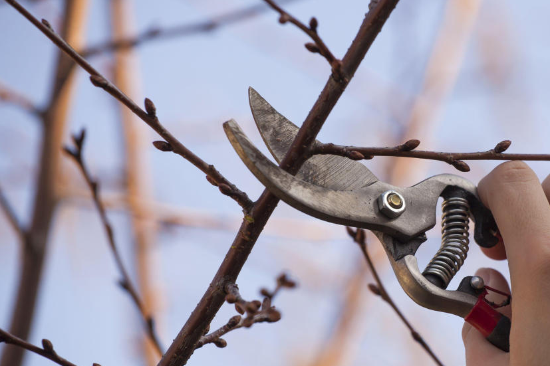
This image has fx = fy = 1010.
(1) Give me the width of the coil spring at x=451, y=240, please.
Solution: approx. 0.4 in
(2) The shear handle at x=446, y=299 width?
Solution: approx. 0.7 in
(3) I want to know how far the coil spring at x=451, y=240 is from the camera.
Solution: approx. 15.7 in
